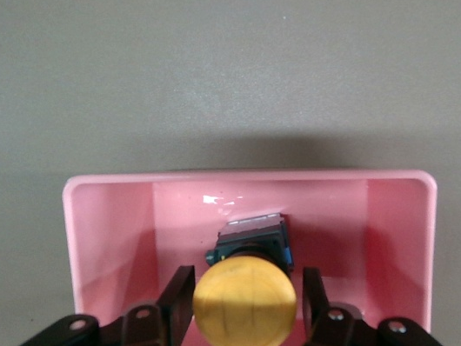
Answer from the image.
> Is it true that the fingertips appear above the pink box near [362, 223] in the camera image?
No.
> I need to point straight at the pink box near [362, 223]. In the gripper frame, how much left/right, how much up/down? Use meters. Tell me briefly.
Move 0.064 meters to the right and 0.020 meters up.
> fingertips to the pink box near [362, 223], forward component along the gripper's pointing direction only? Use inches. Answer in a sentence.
The remaining forward travel before the fingers are even with the pink box near [362, 223] is 1.5 inches.
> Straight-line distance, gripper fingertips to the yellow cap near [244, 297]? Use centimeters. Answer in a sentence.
From the fingertips, the distance to the yellow cap near [244, 297] comes to 4.4 centimeters.
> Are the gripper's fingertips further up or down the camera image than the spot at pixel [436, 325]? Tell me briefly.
In the camera image, the gripper's fingertips appear further up.
